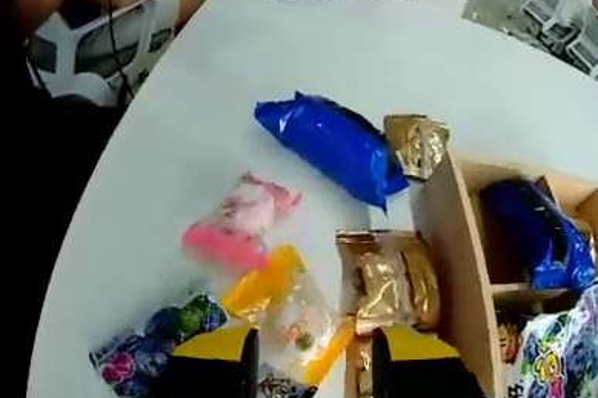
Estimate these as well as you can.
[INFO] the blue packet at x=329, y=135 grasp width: 5 cm.
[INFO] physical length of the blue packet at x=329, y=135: 11 cm.
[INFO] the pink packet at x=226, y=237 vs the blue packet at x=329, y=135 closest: The pink packet.
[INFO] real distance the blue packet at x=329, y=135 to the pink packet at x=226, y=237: 9 cm.
